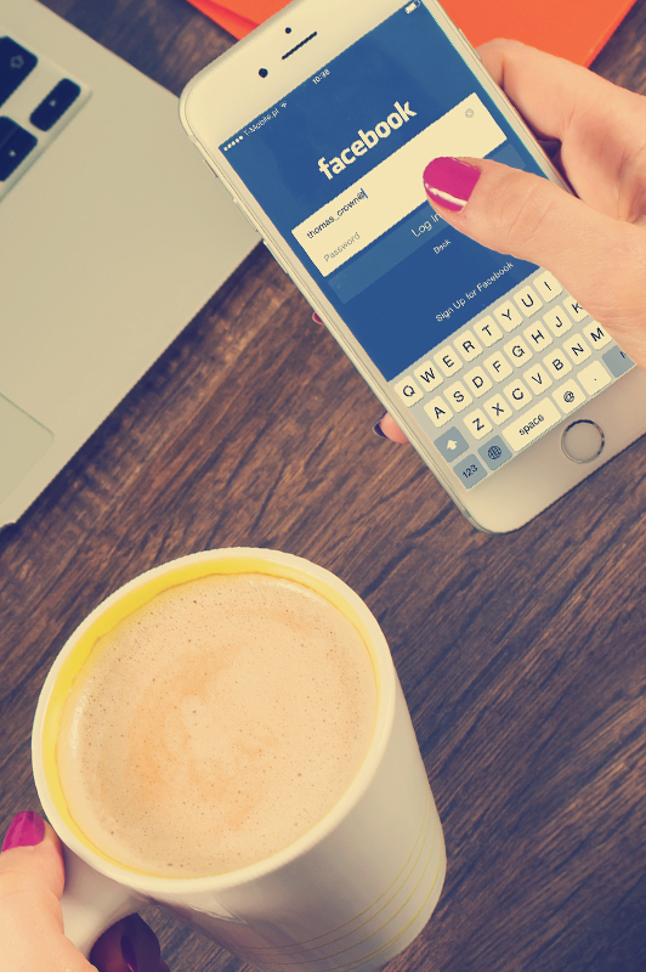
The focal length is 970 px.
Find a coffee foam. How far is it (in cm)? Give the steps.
Position in the image: (215, 724)
Edges: (81, 826), (351, 625)
Apparent size = sqrt((351 - 81)**2 + (826 - 625)**2) = 337 px
Real size ~ 7.6 cm
Depth = focal length * real size / apparent size = 970 * 7.6 / 337 = 21.9 cm
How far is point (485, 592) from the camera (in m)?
0.282
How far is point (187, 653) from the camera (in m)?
0.223
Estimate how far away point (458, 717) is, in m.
0.281
